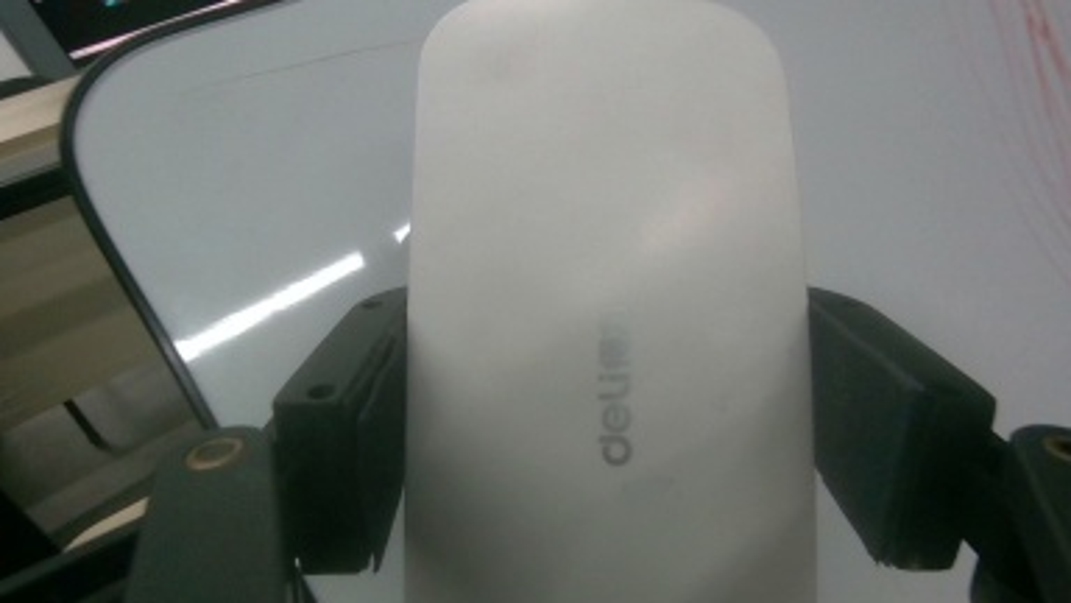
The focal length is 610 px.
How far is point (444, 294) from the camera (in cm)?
9.0
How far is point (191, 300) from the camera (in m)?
0.147
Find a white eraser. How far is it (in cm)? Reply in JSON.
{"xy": [609, 445], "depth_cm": 8.6}
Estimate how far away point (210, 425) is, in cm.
14.2
